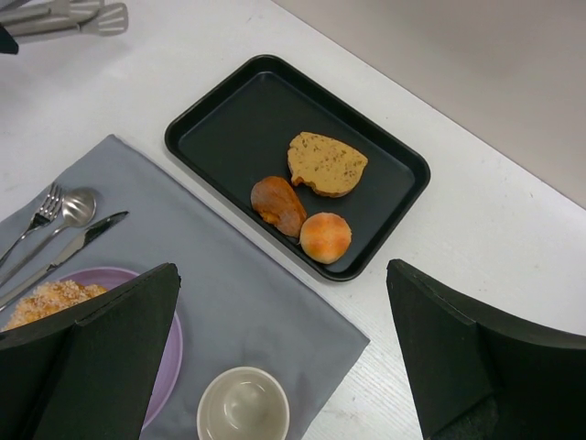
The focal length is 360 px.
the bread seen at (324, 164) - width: 0.109 m
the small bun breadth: 0.064 m
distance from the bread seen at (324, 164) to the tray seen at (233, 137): 0.147 m
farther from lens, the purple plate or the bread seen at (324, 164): The bread
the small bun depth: 0.458 m
